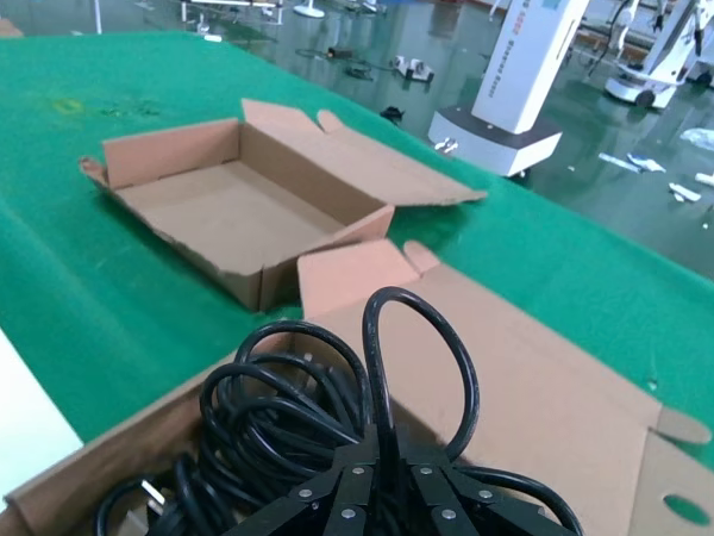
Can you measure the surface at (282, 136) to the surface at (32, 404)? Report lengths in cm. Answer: 40.6
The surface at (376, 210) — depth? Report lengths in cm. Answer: 50.0
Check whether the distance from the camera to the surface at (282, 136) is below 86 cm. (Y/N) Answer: Y
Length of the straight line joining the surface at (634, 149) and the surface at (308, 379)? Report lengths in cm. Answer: 407.9
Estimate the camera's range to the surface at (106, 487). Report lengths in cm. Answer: 23.7
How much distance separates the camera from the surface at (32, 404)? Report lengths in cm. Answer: 28.7
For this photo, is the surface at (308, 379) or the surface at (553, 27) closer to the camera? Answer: surface at (308, 379)
